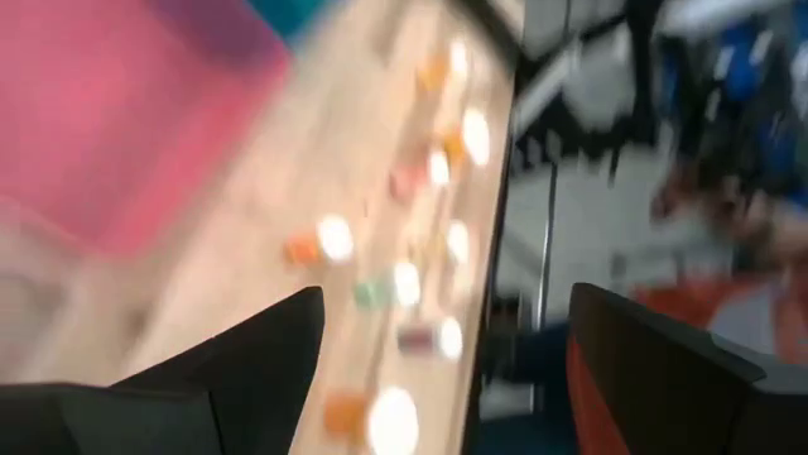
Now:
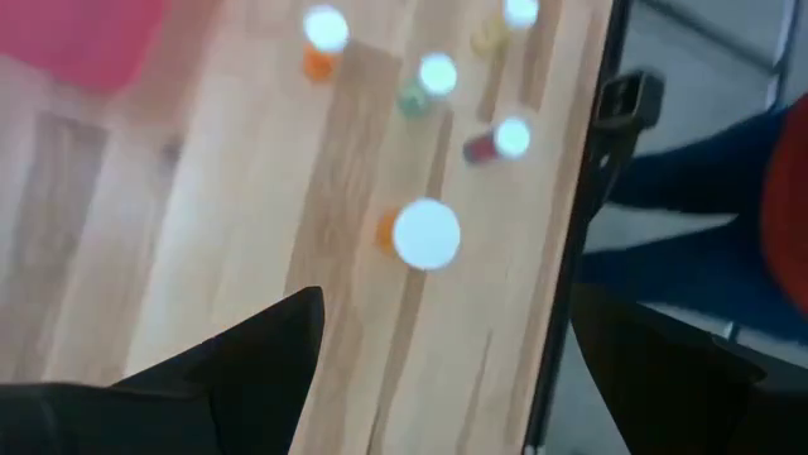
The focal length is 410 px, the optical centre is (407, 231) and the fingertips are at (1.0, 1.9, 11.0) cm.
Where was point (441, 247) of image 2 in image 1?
[405, 436]
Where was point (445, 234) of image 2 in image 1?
[407, 423]
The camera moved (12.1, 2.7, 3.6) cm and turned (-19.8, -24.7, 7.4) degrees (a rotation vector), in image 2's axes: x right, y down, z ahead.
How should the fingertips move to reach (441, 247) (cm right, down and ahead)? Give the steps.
Match in image 1: (405, 436)
Lens distortion: small
With the camera's turn undone = (405, 436) rotated by (19.8, 24.7, -7.4) degrees = (603, 277)
Disparity in x = 603 - 441 = 162 px
Pixels from centre = 603 - 407 = 196 px
Depth = (focal length * move right - pixels from centre * move ahead) / disparity = (410 * 12.1 - 196 * 3.6) / 162 = (4961 - 705.6) / 162 = 4255.4 / 162 = 26.3 cm
Right of the camera = (x - centre x) * depth / focal length = (441 - 407) * 26.3 / 410 = 2.2 cm
Down from the camera = (y - centre y) * depth / focal length = (247 - 231) * 26.3 / 410 = 1.0 cm
From the fingertips = (right, down, depth) - fingertips = (2.2, 1.0, 26.3) - (1.0, 1.9, 11.0) = (1.2, -0.9, 15.3) cm
If I closed now, would that point be between the fingertips? no
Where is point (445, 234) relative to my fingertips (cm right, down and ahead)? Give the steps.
Match in image 1: (407, 423)
Lens distortion: small
With the camera's turn undone = (407, 423) rotated by (19.8, 24.7, -7.4) degrees = (604, 265)
Disparity in x = 604 - 445 = 159 px
Pixels from centre = 604 - 407 = 197 px
Depth = (focal length * move right - pixels from centre * move ahead) / disparity = (410 * 12.1 - 197 * 3.6) / 159 = (4961 - 709.2) / 159 = 4251.8 / 159 = 26.7 cm
Right of the camera = (x - centre x) * depth / focal length = (445 - 407) * 26.7 / 410 = 2.5 cm
Down from the camera = (y - centre y) * depth / focal length = (234 - 231) * 26.7 / 410 = 0.2 cm
From the fingertips = (right, down, depth) - fingertips = (2.5, 0.2, 26.7) - (1.0, 1.9, 11.0) = (1.5, -1.7, 15.7) cm
If I closed now, would that point be between the fingertips? no
